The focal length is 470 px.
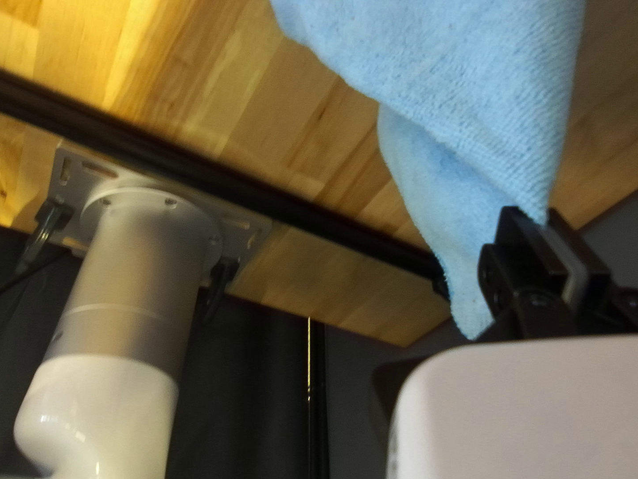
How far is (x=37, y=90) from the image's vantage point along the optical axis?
0.34 meters

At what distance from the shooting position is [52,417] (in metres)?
0.30

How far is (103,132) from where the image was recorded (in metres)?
0.36

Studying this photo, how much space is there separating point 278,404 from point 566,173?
46.3 centimetres

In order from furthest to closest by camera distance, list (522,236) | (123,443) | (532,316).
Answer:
1. (123,443)
2. (522,236)
3. (532,316)

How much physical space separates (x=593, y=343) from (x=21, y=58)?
381 mm

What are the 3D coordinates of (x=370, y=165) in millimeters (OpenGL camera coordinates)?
(44, 64, -405)

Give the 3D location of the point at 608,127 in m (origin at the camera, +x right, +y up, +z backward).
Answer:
(0.237, 0.092, -0.379)

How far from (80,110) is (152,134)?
5.2 centimetres

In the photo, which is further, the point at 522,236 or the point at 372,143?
the point at 372,143

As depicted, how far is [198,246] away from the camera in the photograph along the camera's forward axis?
42.9cm

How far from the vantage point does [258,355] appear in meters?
0.67

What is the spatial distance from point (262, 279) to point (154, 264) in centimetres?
17.0

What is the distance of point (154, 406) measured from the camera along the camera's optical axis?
1.051 feet

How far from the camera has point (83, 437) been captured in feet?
0.94

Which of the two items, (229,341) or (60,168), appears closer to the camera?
(60,168)

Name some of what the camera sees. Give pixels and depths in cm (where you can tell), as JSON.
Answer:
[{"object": "blue towel", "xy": [472, 100]}, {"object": "table", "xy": [280, 154], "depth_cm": 39.2}]

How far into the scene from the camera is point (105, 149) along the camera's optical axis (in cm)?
37.3
